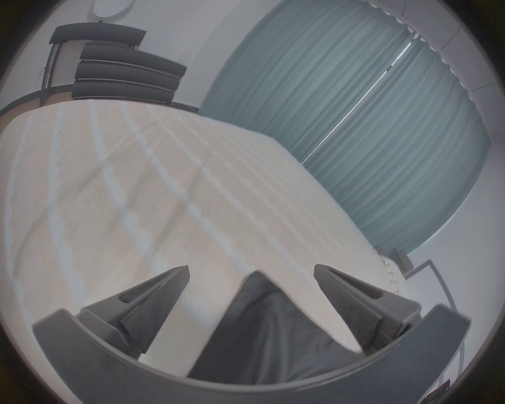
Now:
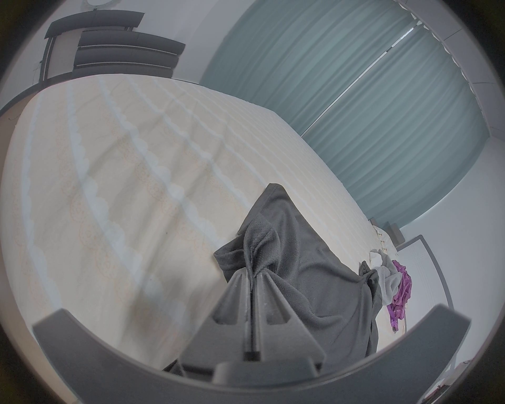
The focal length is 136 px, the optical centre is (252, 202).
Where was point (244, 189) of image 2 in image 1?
[205, 294]
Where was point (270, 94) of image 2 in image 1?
[269, 119]
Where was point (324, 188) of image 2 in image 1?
[331, 233]
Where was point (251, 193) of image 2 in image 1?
[218, 299]
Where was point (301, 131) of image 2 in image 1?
[302, 158]
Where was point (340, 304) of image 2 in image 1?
out of view
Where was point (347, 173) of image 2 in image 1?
[352, 200]
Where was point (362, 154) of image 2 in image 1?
[367, 179]
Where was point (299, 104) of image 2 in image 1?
[299, 130]
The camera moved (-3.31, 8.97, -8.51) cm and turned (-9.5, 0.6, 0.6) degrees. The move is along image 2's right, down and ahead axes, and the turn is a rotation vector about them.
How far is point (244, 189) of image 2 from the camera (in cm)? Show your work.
Match in image 1: (205, 294)
Lens distortion: too large to triangulate
Depth by eye: about 21.0 cm
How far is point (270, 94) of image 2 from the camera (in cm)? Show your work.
Match in image 1: (269, 119)
Lens distortion: too large to triangulate
Depth by eye: about 127.8 cm
